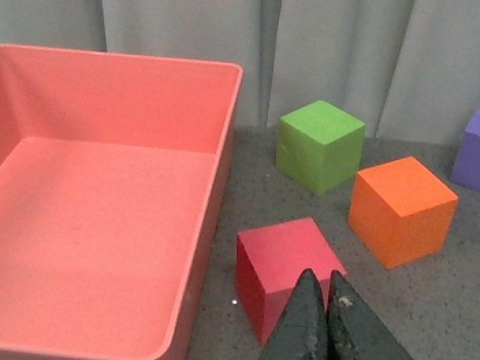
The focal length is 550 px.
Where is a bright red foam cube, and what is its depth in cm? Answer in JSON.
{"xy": [274, 252], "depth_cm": 37.9}
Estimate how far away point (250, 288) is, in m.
0.383
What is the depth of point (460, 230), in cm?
50.8
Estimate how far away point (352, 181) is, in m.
0.558
